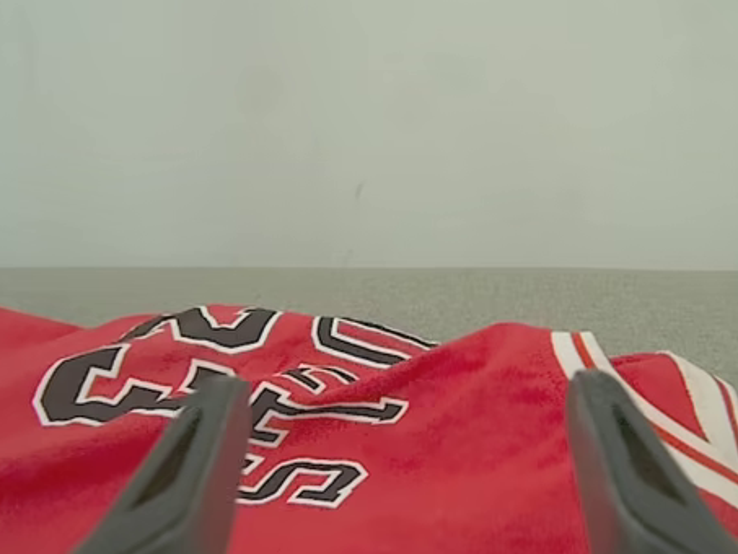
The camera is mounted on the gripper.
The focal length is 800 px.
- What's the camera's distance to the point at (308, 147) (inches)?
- 26.9in
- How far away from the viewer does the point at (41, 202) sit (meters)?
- 0.745m
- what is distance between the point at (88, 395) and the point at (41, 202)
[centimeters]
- 46.5cm
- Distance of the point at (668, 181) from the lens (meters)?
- 0.646m
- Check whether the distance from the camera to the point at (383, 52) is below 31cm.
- No
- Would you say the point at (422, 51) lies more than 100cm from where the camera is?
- No
